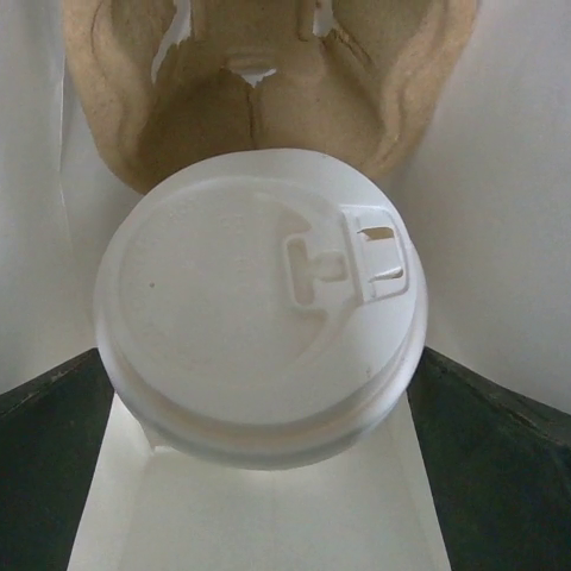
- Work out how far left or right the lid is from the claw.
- right: 0.1cm
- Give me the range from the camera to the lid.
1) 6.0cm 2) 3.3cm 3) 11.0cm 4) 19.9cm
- 3)
